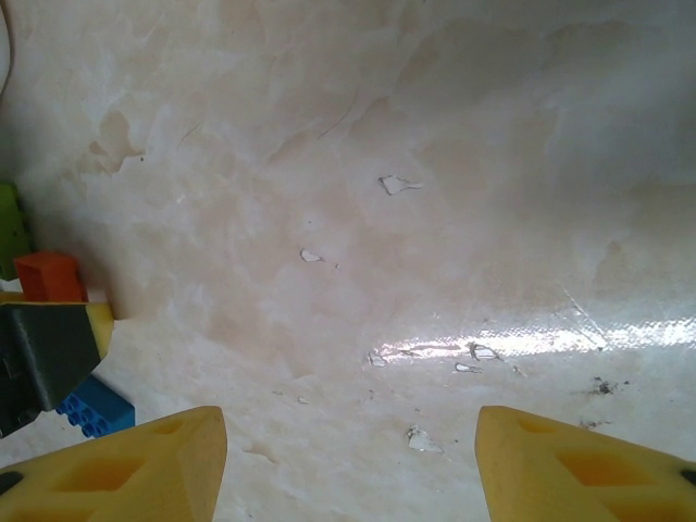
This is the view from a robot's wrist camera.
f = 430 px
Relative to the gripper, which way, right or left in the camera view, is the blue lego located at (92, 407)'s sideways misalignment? Left.
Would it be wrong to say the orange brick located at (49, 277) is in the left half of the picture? No.
